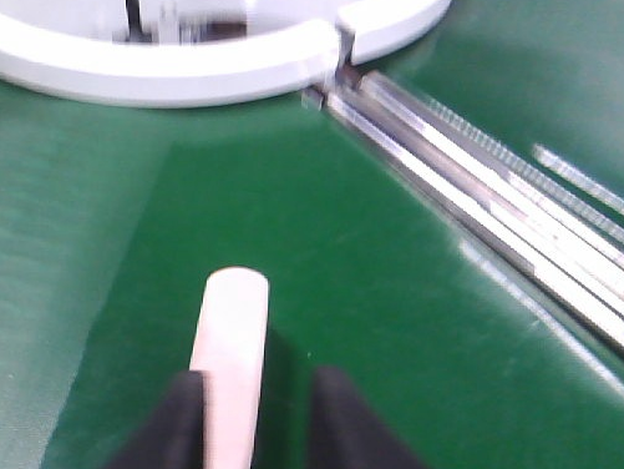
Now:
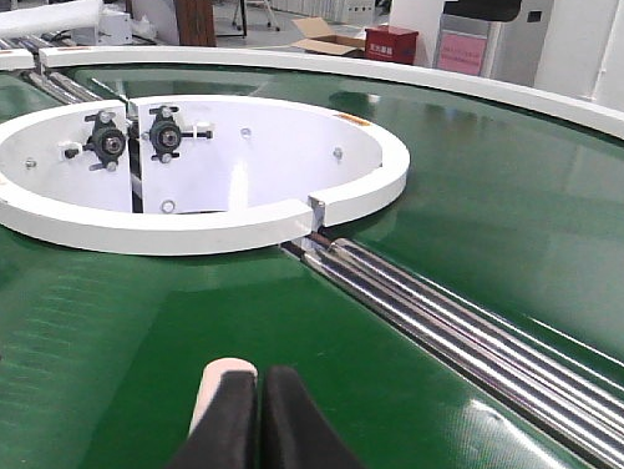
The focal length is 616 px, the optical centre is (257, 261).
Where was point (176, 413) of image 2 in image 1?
[176, 317]
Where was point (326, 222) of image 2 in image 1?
[355, 58]
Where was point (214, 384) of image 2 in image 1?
[218, 304]
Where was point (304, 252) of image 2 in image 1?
[327, 97]
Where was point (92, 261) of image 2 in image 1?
[77, 113]
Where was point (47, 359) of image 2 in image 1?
[31, 247]
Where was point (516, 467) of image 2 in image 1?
[555, 384]
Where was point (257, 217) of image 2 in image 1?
[270, 56]
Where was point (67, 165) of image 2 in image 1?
out of view
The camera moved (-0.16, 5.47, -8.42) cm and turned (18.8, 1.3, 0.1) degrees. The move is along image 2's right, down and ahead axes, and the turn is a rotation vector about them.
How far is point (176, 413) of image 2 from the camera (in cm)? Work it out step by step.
Match in image 1: (176, 317)
Lens distortion: small
Without the rotation = (176, 317) rotated by (-18.8, -1.3, -0.1) degrees = (154, 536)
Disparity in y = 536 − 413 = 123 px
Pixels from centre = 536 − 261 = 275 px
Depth = (focal length × move down − pixels from centre × move ahead) / disparity = (616 × 5.47 − 275 × (-8.42)) / 123 = (3369.52 − (-2315.5)) / 123 = 5685.02 / 123 = 46.2 cm
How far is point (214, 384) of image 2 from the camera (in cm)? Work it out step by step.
Match in image 1: (218, 304)
Lens distortion: small
Without the rotation = (218, 304) rotated by (-18.8, -1.3, -0.1) degrees = (200, 520)
Disparity in y = 520 − 384 = 136 px
Pixels from centre = 520 − 261 = 259 px
Depth = (focal length × move down − pixels from centre × move ahead) / disparity = (616 × 5.47 − 259 × (-8.42)) / 136 = (3369.52 − (-2180.78)) / 136 = 5550.3 / 136 = 40.8 cm
